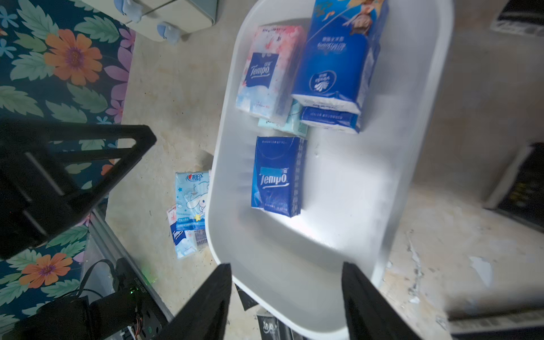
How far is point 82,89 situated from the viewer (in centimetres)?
43.7

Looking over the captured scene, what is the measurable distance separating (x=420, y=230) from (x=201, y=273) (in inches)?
11.50

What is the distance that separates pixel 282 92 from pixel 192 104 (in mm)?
214

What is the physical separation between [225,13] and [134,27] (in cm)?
16.8

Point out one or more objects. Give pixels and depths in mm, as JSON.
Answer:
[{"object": "large blue packet", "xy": [338, 56], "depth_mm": 131}, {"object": "dark blue packet", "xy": [278, 177], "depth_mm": 188}, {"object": "pink-and-white packet", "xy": [266, 70], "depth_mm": 160}, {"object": "pale green packet", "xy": [293, 124], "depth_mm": 181}]

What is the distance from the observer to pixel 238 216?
0.724 feet

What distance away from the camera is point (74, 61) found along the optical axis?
41.6 centimetres

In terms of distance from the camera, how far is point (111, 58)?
1.512 ft

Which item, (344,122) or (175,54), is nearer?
(344,122)

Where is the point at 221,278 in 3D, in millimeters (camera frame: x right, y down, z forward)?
(-24, 45, 83)

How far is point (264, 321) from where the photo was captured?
0.669 ft

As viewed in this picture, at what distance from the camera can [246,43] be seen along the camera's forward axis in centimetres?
17.3

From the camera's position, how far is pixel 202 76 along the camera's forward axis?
30.2cm

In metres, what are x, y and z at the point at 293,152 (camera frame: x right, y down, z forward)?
(0.016, -0.014, 0.185)

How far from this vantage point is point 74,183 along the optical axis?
11.0 centimetres

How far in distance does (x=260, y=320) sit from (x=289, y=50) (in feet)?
0.821

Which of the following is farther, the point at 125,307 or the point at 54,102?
the point at 54,102

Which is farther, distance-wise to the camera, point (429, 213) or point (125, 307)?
point (125, 307)
